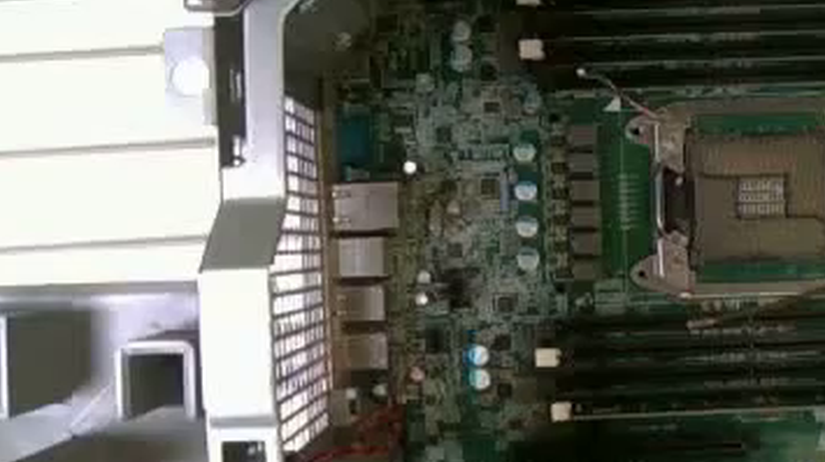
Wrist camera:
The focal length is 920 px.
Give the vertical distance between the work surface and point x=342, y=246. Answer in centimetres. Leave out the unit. 4.3
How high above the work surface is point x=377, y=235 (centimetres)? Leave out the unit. 3.6
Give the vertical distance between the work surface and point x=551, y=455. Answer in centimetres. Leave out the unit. 1.5
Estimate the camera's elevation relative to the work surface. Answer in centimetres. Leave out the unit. 37.4
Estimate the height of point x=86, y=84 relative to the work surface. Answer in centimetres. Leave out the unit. 0.0
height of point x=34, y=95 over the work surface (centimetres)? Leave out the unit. 0.0
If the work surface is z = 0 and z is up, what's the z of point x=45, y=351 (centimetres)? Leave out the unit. 1.7
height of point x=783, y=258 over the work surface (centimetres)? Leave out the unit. 1.8
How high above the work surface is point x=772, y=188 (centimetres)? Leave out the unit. 2.0
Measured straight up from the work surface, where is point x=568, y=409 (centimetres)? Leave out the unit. 3.2
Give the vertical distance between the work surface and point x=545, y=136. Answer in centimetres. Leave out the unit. 1.5
